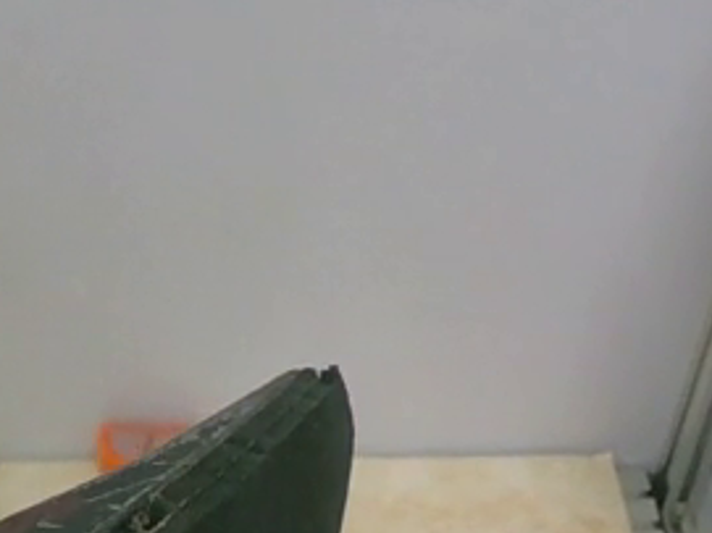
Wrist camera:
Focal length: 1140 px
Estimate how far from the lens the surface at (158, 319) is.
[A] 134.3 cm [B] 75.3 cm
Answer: B
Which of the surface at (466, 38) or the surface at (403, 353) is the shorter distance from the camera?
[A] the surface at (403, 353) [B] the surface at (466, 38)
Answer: B
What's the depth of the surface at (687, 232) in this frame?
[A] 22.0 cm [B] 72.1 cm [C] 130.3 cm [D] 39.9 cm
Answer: B
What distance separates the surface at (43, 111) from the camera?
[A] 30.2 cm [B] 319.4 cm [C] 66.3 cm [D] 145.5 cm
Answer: C
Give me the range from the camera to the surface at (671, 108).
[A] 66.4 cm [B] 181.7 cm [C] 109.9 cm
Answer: A
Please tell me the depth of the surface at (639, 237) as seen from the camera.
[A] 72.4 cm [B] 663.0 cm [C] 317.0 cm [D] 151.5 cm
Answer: A
